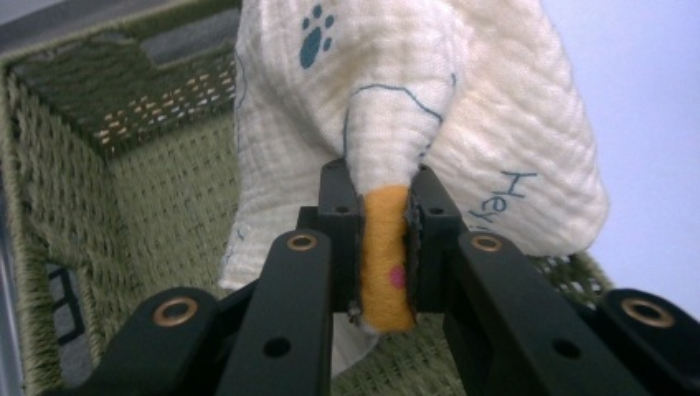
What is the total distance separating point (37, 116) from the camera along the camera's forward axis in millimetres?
250

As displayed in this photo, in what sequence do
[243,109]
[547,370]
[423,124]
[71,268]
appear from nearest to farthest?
[547,370]
[423,124]
[243,109]
[71,268]

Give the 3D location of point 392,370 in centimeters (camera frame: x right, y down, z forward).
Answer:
(3.0, 12.5, 25.8)

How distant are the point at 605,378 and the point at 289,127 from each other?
11.8 cm

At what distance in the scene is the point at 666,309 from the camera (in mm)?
61

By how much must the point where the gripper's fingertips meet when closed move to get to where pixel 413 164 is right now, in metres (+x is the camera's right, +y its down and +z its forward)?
(0.008, -0.012, -0.009)

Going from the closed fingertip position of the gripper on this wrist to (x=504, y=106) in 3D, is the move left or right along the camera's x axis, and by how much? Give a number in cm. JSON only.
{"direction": "right", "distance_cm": 4.2}

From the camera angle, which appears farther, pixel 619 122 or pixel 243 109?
pixel 619 122

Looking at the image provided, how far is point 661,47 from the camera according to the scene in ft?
1.244

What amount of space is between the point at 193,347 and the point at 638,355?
0.068 meters

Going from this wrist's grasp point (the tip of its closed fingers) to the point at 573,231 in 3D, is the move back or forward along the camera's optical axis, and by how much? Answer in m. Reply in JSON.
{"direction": "forward", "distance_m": 0.031}

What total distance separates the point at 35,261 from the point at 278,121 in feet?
0.522

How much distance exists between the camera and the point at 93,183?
28.7 centimetres

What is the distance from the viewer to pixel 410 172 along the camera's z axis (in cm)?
10.1

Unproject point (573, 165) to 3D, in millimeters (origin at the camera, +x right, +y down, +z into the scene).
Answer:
(80, -12, 127)

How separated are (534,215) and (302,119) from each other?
93 millimetres

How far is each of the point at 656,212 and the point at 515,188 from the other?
10.88 inches

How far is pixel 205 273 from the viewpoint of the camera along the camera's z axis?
0.946ft

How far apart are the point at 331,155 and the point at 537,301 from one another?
0.274 feet

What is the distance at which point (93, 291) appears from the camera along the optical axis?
0.747 ft

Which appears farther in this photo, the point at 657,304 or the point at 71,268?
the point at 71,268

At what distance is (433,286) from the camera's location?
8.7 centimetres

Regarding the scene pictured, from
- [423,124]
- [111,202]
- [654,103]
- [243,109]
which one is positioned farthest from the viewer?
[654,103]

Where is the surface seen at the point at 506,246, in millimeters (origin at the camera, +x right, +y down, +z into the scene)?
(33, 10, 76)

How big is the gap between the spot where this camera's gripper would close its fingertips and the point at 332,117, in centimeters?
3.2

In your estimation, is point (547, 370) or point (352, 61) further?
point (352, 61)

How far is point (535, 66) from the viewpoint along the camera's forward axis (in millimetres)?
117
